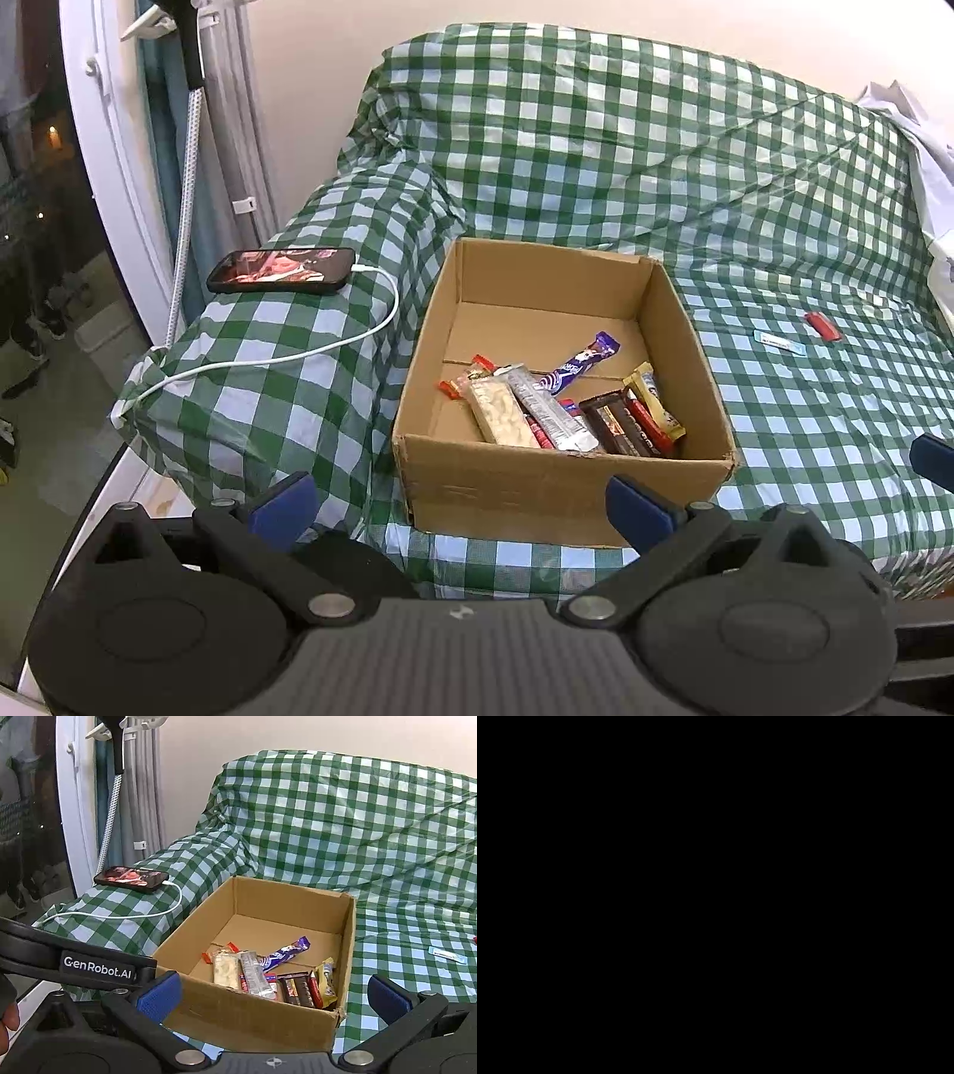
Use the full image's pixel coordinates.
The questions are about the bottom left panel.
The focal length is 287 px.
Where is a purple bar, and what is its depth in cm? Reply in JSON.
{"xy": [287, 953], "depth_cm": 53.2}
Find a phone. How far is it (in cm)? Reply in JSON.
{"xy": [132, 879], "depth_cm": 52.9}
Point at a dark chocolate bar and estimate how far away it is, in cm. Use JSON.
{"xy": [297, 991], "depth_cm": 46.4}
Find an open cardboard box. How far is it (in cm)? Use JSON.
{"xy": [262, 1022], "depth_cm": 35.3}
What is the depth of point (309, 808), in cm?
83.5
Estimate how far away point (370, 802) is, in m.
0.785
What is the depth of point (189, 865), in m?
0.657
